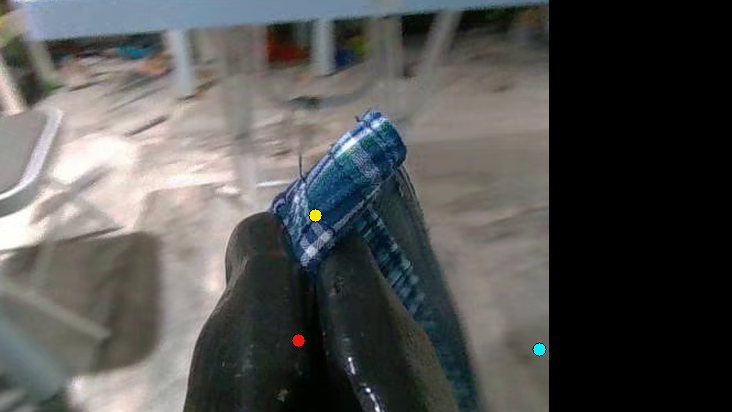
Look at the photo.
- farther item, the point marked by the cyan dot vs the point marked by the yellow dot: point marked by the cyan dot
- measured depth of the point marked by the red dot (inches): 2.4
